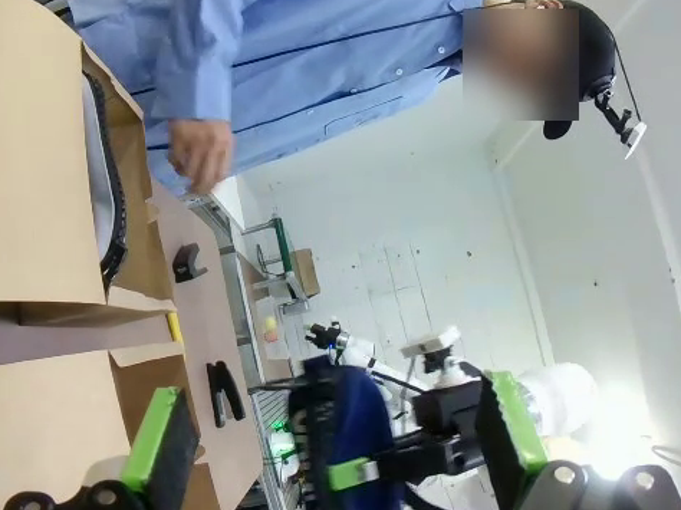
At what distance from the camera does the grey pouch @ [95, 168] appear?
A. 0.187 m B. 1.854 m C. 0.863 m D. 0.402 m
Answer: D.
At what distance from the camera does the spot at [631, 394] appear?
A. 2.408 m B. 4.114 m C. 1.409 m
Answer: A.
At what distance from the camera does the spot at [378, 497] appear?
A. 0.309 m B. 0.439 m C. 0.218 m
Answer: B.
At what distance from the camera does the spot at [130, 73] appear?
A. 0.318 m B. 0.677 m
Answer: B.
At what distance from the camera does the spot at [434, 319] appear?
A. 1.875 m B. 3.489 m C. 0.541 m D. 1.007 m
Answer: B.
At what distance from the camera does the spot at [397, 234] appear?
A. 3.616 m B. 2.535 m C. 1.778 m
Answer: A.
